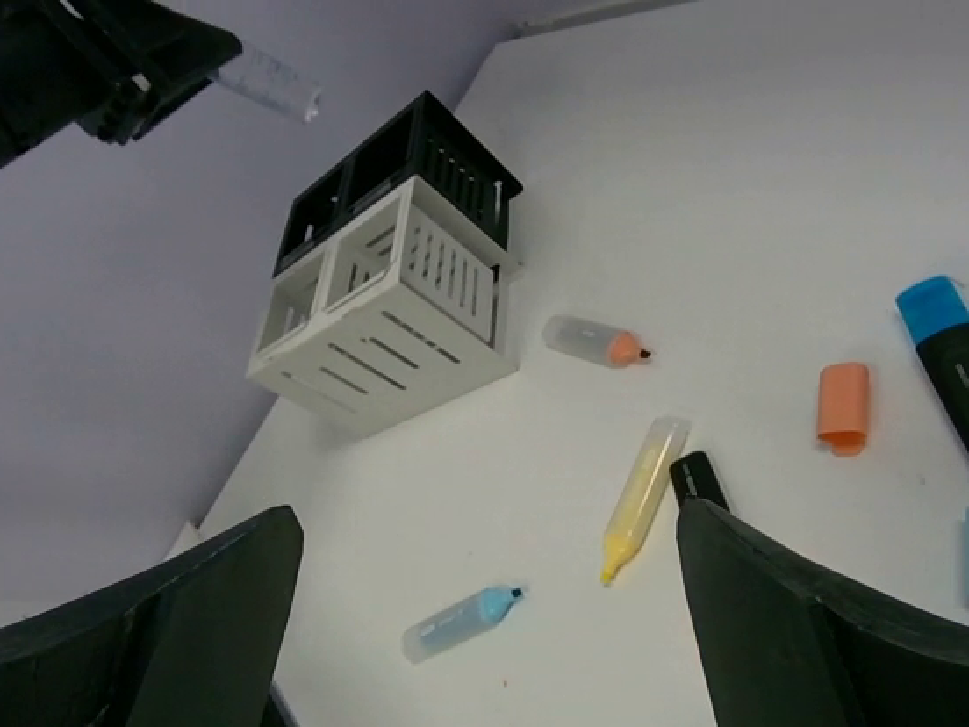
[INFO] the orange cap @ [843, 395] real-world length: 4.6 centimetres
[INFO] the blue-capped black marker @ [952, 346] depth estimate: 31.6 centimetres
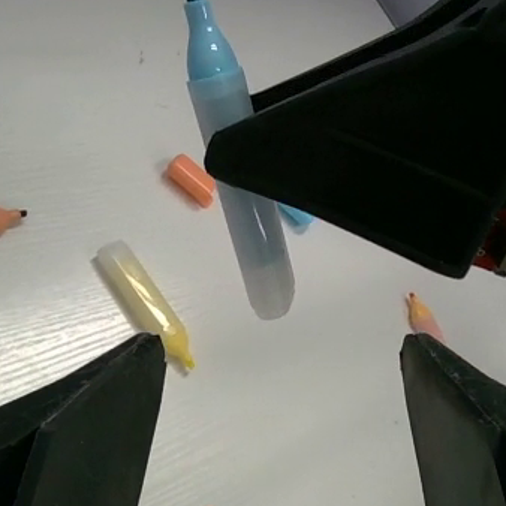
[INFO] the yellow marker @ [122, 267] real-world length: 10.2 centimetres
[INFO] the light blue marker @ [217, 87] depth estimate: 15.9 centimetres
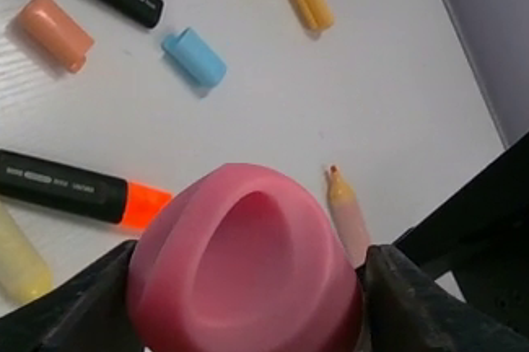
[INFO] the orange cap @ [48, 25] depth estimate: 35.5 centimetres
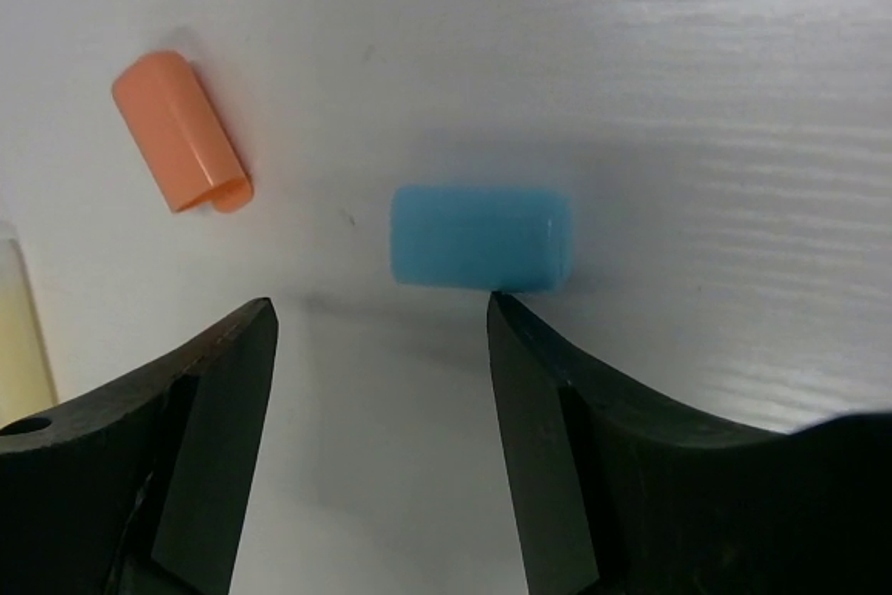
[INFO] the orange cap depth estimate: 15.9 centimetres
